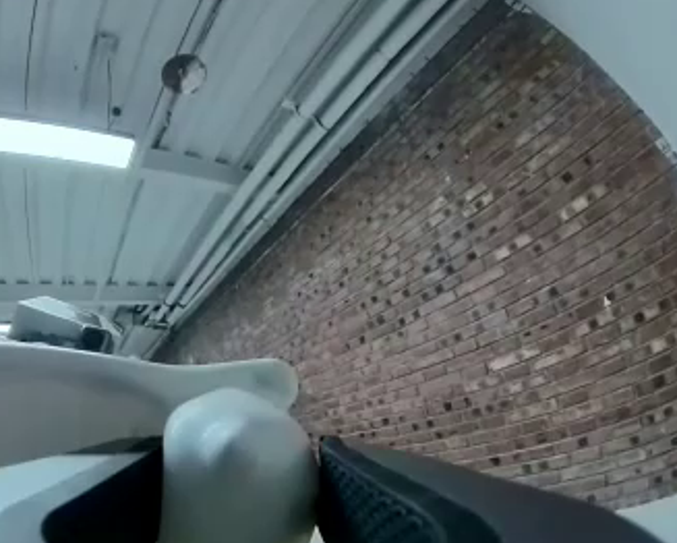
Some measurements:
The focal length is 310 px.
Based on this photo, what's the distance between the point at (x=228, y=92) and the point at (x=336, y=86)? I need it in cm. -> Approximately 65.1cm.
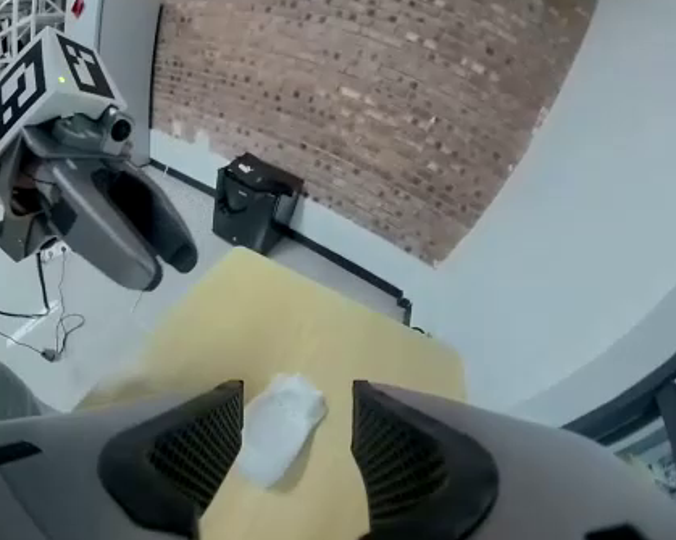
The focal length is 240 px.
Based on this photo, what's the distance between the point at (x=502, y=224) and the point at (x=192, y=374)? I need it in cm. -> Approximately 138.3cm.
